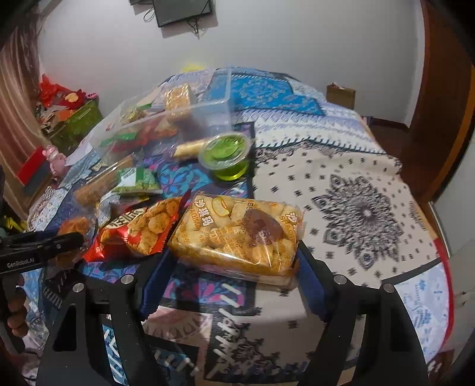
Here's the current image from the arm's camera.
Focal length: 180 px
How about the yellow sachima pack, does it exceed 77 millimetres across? Nope.
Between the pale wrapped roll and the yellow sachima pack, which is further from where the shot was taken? The pale wrapped roll.
